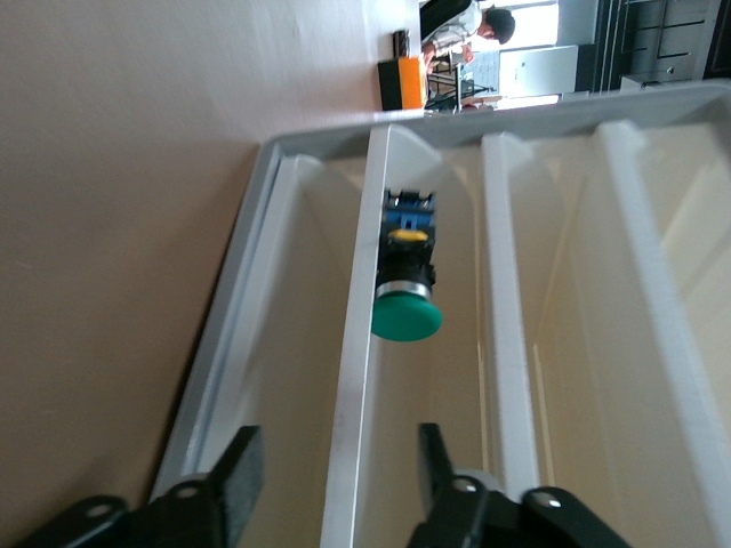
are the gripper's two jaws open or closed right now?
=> open
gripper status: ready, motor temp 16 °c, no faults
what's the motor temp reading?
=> 16 °c
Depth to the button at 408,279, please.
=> 20.5 cm
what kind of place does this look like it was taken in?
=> it looks like an indoor workspace, with a person and some cabinets in the background.
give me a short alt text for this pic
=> green push button in a divided bin
